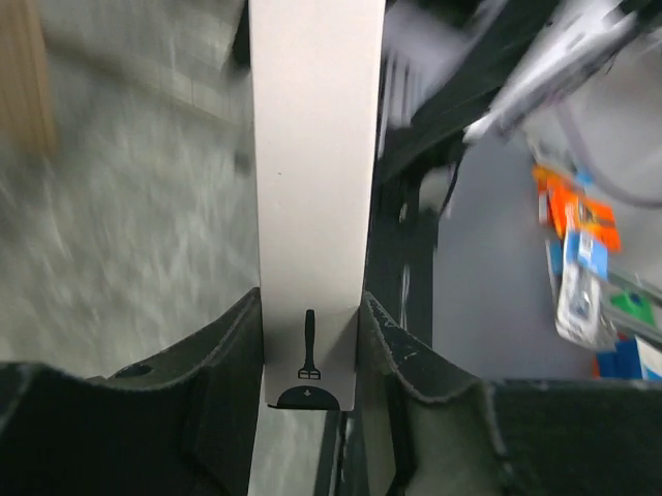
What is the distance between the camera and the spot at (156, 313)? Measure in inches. Roughly 15.9 in.
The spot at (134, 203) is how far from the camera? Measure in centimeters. Roughly 43.7 cm.
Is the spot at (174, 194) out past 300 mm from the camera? Yes.
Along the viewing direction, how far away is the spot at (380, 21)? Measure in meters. Roughly 0.099 m.
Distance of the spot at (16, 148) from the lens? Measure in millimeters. Roughly 401 mm.
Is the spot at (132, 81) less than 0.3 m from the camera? No.
